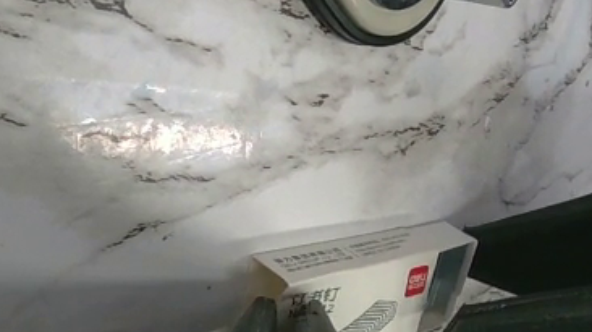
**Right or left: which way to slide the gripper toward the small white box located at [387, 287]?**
right

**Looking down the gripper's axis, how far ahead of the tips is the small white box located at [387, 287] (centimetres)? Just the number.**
1.4

